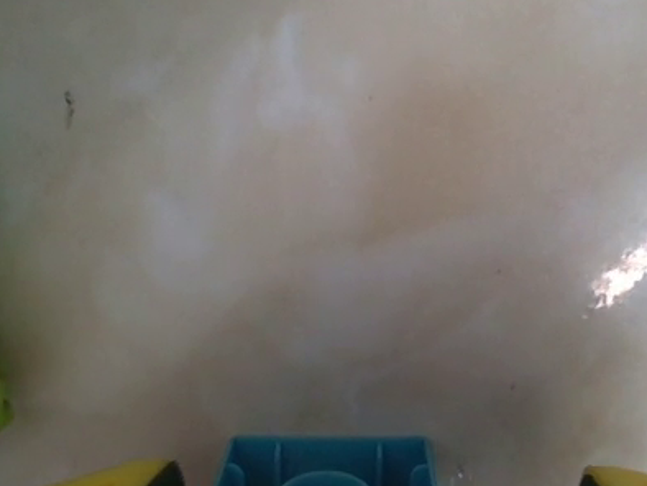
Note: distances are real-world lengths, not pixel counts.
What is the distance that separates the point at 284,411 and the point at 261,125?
0.044m

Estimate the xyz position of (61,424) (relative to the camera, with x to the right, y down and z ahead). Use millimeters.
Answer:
(-42, 29, 105)

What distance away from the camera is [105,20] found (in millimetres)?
93

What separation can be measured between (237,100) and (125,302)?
0.115 feet

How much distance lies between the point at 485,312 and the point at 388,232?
0.77 inches

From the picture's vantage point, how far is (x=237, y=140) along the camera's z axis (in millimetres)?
95

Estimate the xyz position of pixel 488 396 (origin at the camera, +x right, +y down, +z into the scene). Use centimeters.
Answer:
(2.6, 2.4, 10.0)

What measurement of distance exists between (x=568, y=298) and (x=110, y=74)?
0.246 feet

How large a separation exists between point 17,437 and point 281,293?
4.9 centimetres

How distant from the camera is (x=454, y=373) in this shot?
10.0 centimetres

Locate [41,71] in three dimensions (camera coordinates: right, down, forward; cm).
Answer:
(-4.0, -2.4, 9.5)

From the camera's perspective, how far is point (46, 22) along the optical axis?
0.094m

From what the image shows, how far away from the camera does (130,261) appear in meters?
0.100

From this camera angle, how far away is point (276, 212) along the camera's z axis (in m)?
0.097

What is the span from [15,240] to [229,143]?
0.036m

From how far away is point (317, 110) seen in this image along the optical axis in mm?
94

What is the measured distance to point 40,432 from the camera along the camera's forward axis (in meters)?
0.106

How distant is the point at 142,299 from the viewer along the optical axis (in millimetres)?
101
